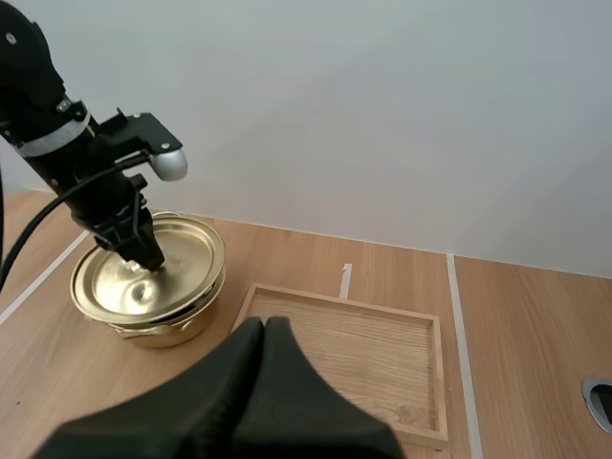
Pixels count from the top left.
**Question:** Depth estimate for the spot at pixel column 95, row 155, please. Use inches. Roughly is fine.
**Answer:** Estimated at 12 inches.

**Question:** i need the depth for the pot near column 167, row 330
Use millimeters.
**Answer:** I'd say 415 millimeters.

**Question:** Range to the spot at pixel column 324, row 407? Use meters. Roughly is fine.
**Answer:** It's roughly 0.06 meters from the lens.

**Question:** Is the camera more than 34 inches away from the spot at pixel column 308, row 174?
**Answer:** No.

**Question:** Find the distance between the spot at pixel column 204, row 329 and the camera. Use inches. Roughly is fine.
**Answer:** 19 inches from the camera.

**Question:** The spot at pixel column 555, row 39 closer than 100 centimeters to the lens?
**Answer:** Yes.

